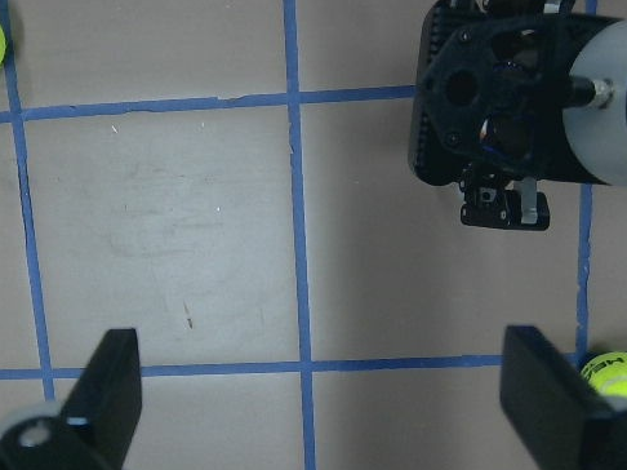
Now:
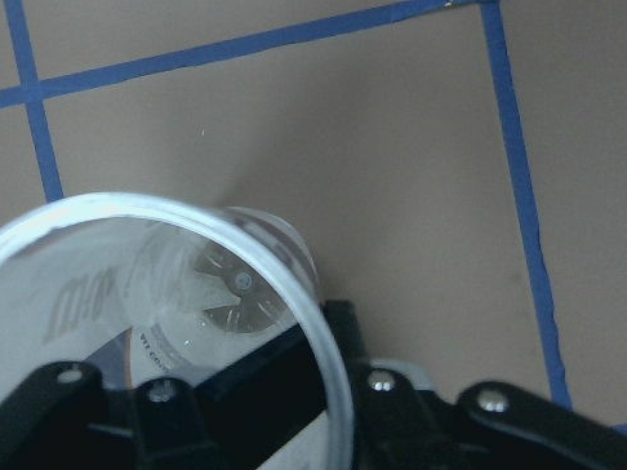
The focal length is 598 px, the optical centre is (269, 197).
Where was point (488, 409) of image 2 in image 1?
on the gripper
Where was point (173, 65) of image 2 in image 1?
out of view
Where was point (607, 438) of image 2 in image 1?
on the gripper
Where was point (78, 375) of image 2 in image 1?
on the gripper
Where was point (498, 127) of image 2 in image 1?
out of view
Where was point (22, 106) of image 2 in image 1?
out of view
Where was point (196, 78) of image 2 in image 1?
out of view
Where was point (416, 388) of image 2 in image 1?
on the gripper
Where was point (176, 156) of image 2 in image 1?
out of view
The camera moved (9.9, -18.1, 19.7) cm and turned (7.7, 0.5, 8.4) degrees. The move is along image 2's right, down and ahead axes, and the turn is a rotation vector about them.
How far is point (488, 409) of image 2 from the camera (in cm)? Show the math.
Match in image 1: it moves with the camera, so can't triangulate
Estimated depth ≈ 10.3 cm
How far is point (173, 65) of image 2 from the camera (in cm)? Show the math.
Match in image 1: out of view, so can't triangulate
Estimated depth ≈ 31.7 cm
